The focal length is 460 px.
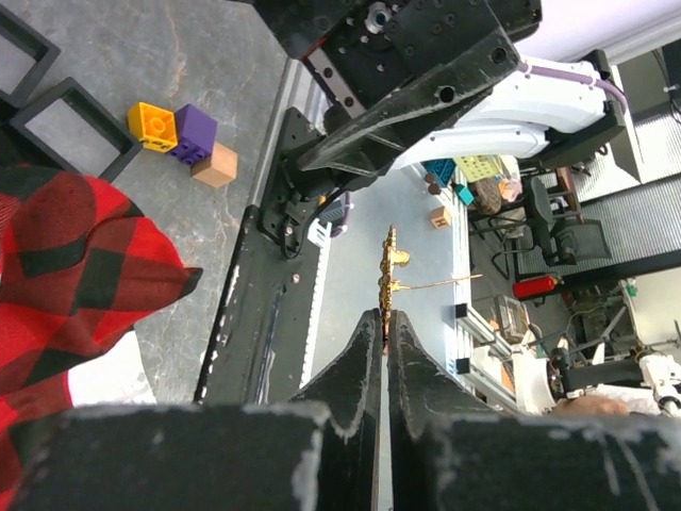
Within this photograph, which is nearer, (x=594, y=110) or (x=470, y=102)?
(x=470, y=102)

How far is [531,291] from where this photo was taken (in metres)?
3.945

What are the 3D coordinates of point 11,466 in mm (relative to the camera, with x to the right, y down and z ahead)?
(-189, 123, 287)

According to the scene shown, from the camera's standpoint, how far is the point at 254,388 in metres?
0.449

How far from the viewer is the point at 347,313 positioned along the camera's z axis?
0.603m

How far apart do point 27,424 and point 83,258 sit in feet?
0.424

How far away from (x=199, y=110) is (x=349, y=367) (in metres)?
0.410

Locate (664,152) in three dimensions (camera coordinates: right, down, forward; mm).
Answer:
(2932, -933, 3836)

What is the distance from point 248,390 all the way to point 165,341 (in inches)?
3.67

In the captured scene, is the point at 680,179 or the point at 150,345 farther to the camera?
the point at 680,179

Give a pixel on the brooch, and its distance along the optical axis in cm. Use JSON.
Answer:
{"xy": [387, 279], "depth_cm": 14.7}

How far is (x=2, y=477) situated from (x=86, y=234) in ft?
0.508

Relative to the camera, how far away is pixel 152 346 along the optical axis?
0.385 m

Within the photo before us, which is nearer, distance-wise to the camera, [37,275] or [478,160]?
[37,275]

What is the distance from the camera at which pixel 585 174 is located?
4179 mm

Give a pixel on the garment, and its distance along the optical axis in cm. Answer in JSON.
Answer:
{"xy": [50, 256], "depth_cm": 23.1}

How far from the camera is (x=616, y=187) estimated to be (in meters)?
3.986

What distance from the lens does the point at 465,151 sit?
1.657 ft

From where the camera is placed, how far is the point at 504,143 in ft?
1.587
